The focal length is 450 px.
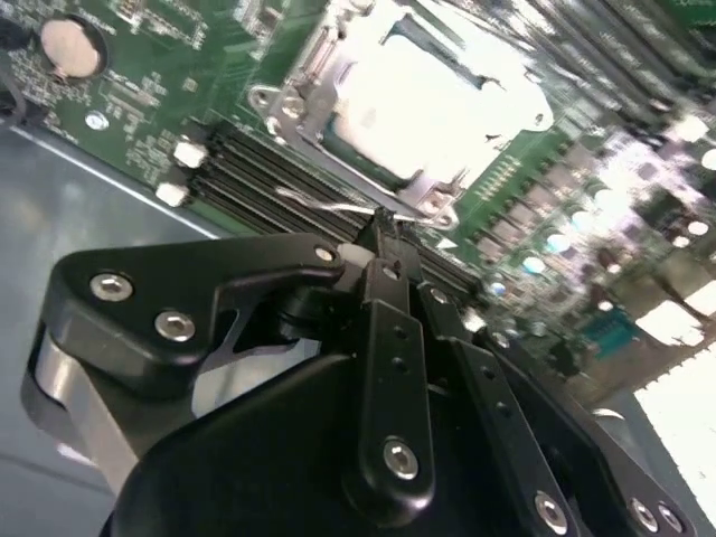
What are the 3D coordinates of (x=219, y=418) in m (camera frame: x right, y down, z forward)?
(-0.020, 0.022, 0.064)

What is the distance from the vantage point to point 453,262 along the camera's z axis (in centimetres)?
21.3

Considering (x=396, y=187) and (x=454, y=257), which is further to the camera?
(x=454, y=257)

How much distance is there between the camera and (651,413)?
0.645ft

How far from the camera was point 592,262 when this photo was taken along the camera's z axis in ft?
0.688

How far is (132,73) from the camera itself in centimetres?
17.0

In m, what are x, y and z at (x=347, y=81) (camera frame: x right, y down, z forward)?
(-0.003, -0.068, 0.162)

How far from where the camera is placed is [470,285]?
0.216 m

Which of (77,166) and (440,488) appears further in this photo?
(77,166)

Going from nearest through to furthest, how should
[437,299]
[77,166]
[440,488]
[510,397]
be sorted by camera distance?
[440,488], [510,397], [437,299], [77,166]

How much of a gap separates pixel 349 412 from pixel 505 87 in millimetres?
141

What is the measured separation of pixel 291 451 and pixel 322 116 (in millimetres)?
135

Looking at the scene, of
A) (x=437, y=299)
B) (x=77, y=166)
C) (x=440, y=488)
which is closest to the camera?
(x=440, y=488)

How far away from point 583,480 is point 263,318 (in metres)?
0.075

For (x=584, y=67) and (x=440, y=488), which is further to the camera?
(x=584, y=67)

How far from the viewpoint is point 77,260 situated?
0.072m

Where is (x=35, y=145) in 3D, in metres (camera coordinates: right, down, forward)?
(-0.130, -0.049, 0.178)

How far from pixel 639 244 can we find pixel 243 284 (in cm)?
19.2

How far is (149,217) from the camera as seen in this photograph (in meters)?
0.189

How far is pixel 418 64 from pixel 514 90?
0.038 meters

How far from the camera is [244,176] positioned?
0.188 meters

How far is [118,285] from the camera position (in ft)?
0.235

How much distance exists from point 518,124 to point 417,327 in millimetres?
113
